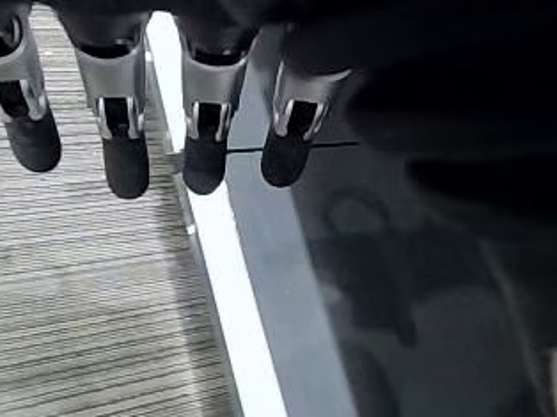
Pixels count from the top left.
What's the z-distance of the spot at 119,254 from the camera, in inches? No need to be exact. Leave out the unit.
21

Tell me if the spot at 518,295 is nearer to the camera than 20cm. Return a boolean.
True

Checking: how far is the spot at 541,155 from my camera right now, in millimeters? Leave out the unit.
63

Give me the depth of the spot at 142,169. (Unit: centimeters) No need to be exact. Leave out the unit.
18

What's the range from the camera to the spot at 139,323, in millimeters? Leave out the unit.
525

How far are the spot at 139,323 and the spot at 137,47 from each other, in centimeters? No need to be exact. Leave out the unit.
42

